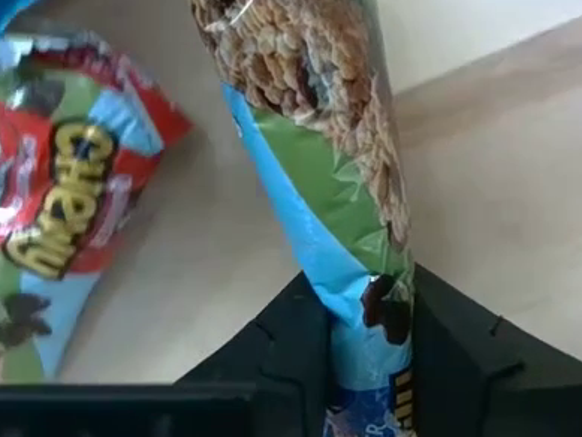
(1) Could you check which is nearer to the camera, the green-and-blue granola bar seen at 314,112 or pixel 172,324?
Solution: Of the green-and-blue granola bar seen at 314,112 and pixel 172,324, the shallower in depth is the green-and-blue granola bar seen at 314,112.
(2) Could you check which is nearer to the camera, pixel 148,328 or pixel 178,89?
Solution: Of pixel 148,328 and pixel 178,89, the shallower in depth is pixel 178,89.
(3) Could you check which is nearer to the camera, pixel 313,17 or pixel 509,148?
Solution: Of pixel 313,17 and pixel 509,148, the shallower in depth is pixel 313,17.
